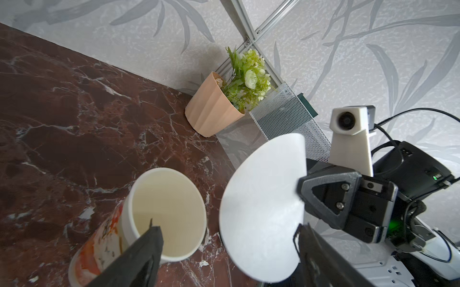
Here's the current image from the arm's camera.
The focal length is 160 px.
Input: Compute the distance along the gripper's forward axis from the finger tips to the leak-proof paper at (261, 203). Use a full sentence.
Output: Projected onto the approach axis, the distance from the fingertips to the leak-proof paper at (261, 203) comes to 4.2 cm.
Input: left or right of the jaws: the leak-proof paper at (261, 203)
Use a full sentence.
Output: For alignment with the leak-proof paper at (261, 203), the direction of travel is right.
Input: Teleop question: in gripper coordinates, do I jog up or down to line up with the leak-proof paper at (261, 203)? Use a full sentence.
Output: In the gripper frame, pointing straight at the leak-proof paper at (261, 203) requires the gripper to move down.
